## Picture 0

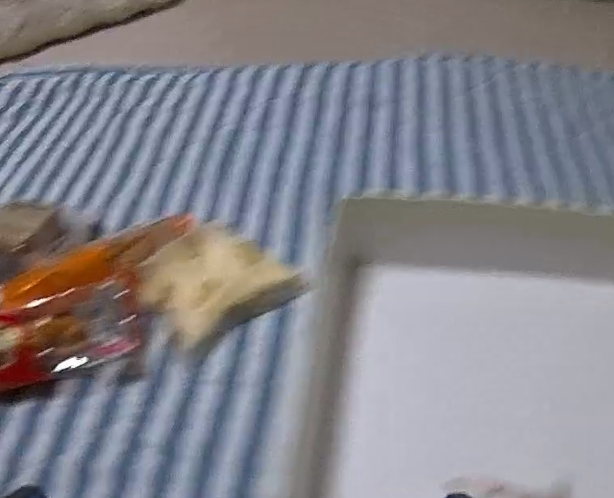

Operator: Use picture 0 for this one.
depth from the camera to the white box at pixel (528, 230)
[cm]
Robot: 35.5 cm
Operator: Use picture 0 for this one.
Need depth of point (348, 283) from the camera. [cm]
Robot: 36.7 cm
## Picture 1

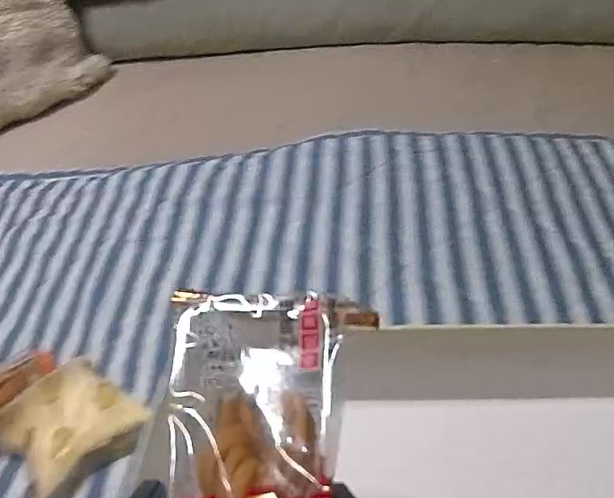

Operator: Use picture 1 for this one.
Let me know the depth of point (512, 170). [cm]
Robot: 48.8 cm
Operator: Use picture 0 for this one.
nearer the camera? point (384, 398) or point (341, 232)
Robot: point (384, 398)
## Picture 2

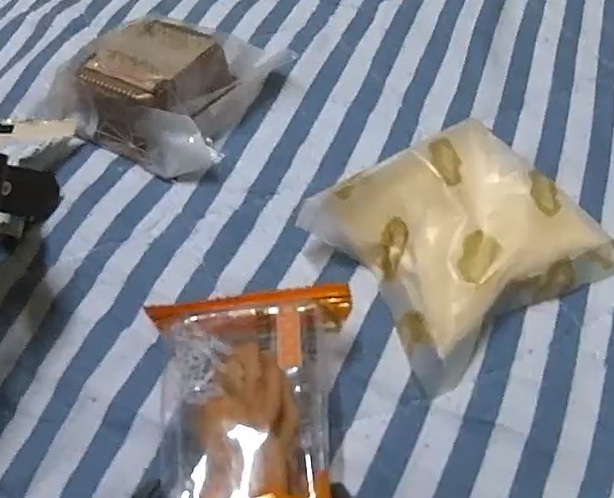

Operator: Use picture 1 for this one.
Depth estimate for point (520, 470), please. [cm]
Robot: 27.6 cm
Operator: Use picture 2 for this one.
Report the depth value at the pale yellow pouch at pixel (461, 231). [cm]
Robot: 17.4 cm
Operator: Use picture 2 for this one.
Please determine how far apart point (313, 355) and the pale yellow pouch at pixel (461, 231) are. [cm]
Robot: 7.0 cm
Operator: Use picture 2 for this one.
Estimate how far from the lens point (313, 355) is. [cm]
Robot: 12.9 cm
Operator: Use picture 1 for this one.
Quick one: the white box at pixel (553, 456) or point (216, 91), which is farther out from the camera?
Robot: point (216, 91)
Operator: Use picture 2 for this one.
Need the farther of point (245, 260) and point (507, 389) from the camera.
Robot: point (245, 260)
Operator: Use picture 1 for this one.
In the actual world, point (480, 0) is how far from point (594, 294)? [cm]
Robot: 54.8 cm
